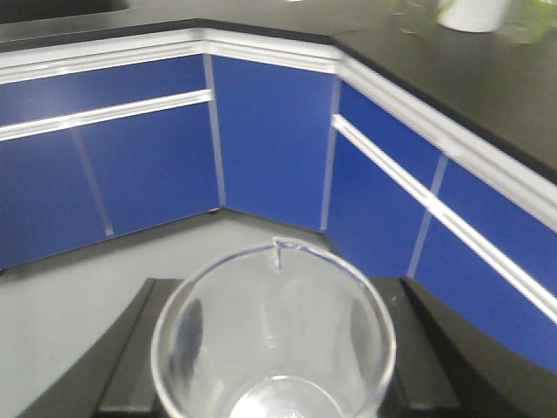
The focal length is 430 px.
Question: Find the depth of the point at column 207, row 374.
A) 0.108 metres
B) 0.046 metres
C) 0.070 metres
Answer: A)

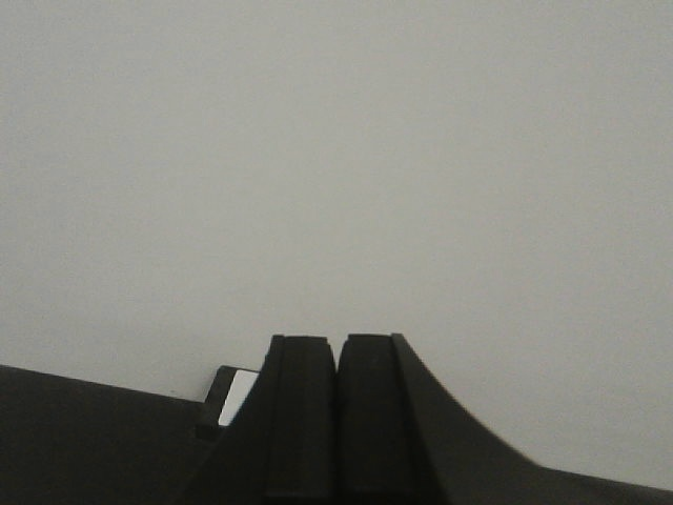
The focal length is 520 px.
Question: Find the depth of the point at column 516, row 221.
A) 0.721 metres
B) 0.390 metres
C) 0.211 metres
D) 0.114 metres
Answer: A)

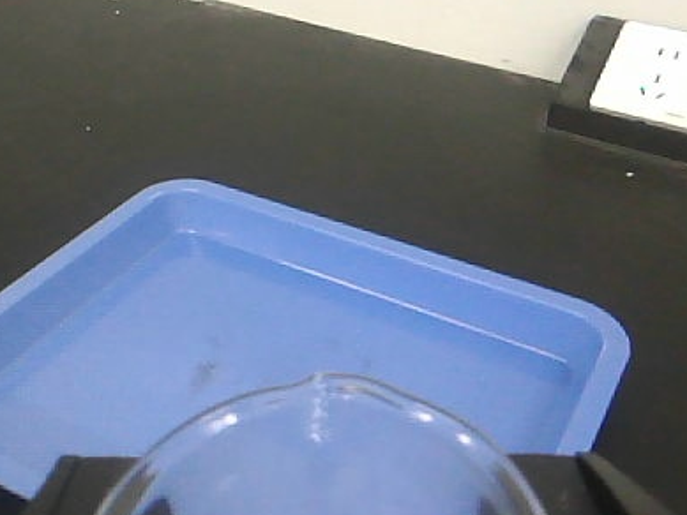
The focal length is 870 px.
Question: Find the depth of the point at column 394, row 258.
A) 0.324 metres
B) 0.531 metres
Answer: B)

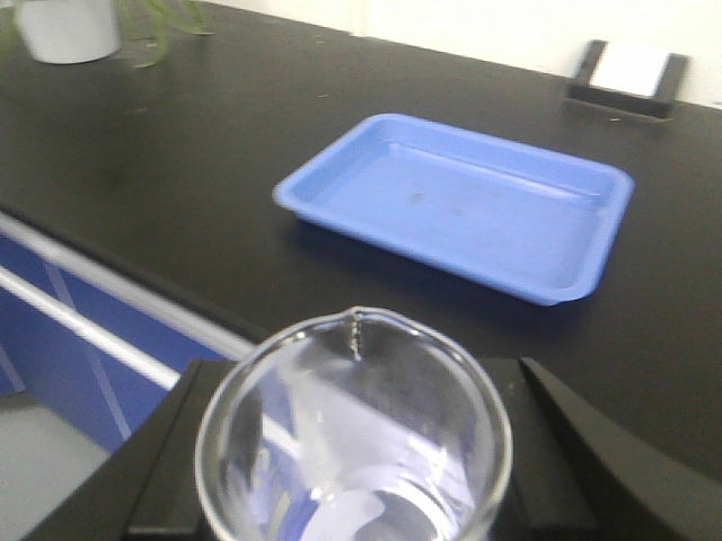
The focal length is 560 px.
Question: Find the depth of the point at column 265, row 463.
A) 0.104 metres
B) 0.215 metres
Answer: A)

